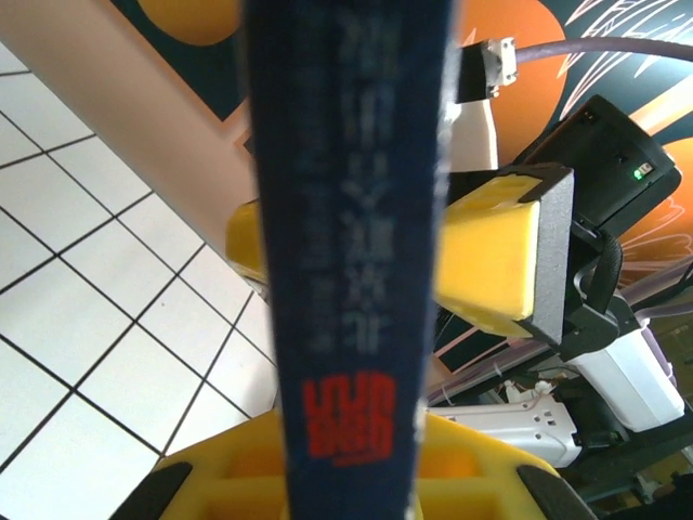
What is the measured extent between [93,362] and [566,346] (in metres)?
0.399

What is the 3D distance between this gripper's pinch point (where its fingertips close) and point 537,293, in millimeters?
67

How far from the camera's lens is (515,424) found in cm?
42.6

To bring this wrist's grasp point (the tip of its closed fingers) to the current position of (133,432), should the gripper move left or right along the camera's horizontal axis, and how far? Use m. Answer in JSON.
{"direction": "left", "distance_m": 0.195}

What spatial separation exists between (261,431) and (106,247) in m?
0.482

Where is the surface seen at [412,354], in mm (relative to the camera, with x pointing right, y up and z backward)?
(8, -11, -49)

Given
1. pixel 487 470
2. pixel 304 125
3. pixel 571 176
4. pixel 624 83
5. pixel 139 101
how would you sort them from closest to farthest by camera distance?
pixel 304 125 → pixel 487 470 → pixel 571 176 → pixel 624 83 → pixel 139 101

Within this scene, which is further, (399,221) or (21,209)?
(21,209)

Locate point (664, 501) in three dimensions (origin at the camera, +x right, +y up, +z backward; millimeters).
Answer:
(317, -237, -422)

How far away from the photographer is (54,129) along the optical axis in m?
0.514

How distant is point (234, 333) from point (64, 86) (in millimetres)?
402

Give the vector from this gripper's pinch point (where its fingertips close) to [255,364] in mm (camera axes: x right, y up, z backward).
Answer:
(-120, -101, -472)

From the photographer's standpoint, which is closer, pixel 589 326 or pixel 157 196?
pixel 589 326

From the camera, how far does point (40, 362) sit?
1.182 ft

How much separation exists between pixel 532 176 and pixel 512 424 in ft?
1.167

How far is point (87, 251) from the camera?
0.457 metres

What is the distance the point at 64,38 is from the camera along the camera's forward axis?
0.586 meters

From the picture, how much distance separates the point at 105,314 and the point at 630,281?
73.7cm

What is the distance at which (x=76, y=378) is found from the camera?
376 millimetres

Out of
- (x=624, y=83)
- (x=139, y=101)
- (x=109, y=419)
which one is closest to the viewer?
(x=109, y=419)

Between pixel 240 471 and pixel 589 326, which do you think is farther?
pixel 589 326

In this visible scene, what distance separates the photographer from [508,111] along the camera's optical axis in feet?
1.893

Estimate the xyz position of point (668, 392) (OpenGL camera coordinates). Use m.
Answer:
(0.281, -0.113, -0.368)

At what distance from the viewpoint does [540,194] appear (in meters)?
0.122

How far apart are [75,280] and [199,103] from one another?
12.47 inches

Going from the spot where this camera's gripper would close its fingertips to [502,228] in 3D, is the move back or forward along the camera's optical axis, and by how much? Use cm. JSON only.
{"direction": "forward", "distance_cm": 2.3}

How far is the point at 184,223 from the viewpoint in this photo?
611 millimetres
